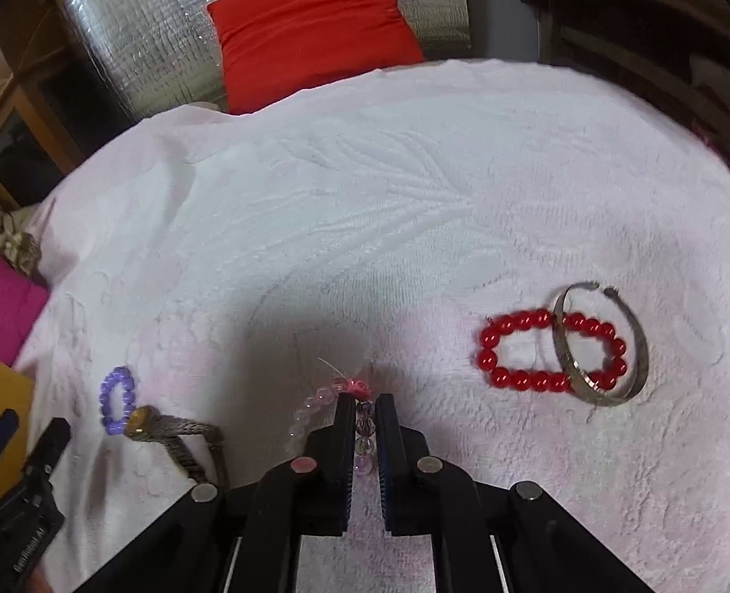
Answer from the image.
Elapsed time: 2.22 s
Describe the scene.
A black two-jaw gripper reaches over a surface covered with a white patterned cloth, with a pale pink beaded bracelet at its jaws. A purple bead loop touching a braided band lies to the left, and a red beaded bracelet overlapped by an open metal bangle lies to the right. A bright red cushion-like object is visible at the back.
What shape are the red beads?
Round, like small balls.
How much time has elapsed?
2.22 s
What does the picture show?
A black gripper over a white cloth with several bracelets and bands laid out on it.
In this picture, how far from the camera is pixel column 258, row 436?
roughly 12.6 centimeters
